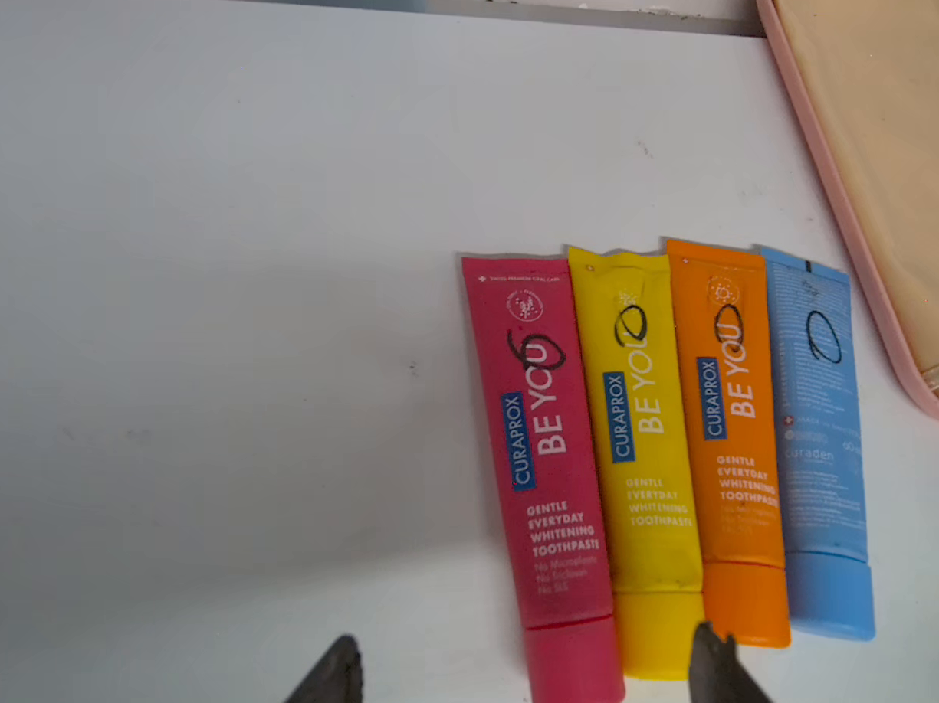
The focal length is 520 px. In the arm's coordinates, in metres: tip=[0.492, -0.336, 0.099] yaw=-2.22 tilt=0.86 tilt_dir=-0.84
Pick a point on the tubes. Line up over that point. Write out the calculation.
Tubes: pixel (651, 454)
Going straight down, the gripper lands at: (467, 623)
Offset right in the image ≈ 0.059 m
Offset up in the image ≈ 0.050 m
Image right, in the arm's axes = (cos(yaw), sin(yaw)) = (cos(-2.22), sin(-2.22)) = (-0.605, -0.797)
Image up, in the arm's axes = (-sin(yaw), cos(yaw)) = (0.797, -0.605)
Move = offset right · image right + offset up · image up = 0.059 · (-0.605, -0.797) + 0.050 · (0.797, -0.605) = (0.004, -0.077) m
Goal = tip + move = (0.492, -0.336) + (0.004, -0.077) = (0.496, -0.413) m
Distance to move = √(0.004² + (-0.077)²) = 0.077 m
Lined up to begin with (within 0.02 m)? 0.077 ≥ 0.02, so no
